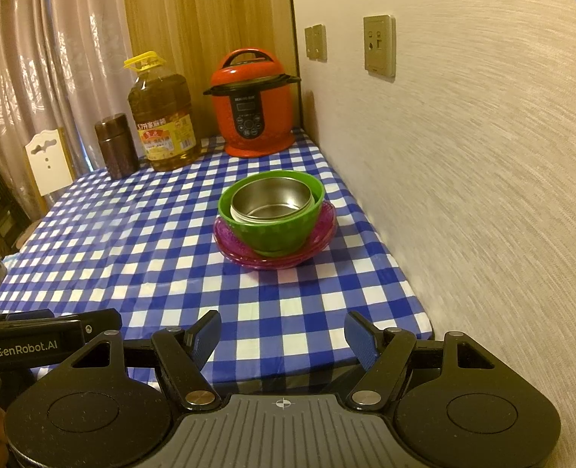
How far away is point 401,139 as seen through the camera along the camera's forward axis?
1.065 ft

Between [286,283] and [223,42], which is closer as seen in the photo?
[286,283]

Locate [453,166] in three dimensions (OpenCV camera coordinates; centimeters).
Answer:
(15.9, -6.7, 23.4)

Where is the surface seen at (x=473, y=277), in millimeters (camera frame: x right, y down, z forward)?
(178, 40, 227)

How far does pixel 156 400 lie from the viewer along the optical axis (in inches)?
2.01

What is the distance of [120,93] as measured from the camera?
139.1 cm

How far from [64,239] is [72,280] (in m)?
0.186

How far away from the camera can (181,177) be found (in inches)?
27.32

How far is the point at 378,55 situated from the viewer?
307 millimetres

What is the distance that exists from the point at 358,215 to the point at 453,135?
271 millimetres

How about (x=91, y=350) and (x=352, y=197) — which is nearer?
(x=91, y=350)

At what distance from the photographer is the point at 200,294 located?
37.9 cm

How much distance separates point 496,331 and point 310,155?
603 millimetres

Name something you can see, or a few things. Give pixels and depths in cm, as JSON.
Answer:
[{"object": "steel bowl", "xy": [272, 200], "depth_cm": 43.7}, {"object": "wall", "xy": [473, 176], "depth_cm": 20.9}, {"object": "red pressure cooker", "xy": [255, 105], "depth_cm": 63.1}, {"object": "brown canister", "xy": [115, 145], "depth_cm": 70.7}, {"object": "oil bottle", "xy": [162, 115], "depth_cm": 64.2}, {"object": "green bowl", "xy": [280, 236], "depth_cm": 35.3}]

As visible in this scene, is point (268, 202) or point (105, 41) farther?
point (105, 41)

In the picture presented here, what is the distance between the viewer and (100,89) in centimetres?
133.0

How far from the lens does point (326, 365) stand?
0.925ft

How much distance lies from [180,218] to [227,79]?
1.197 ft
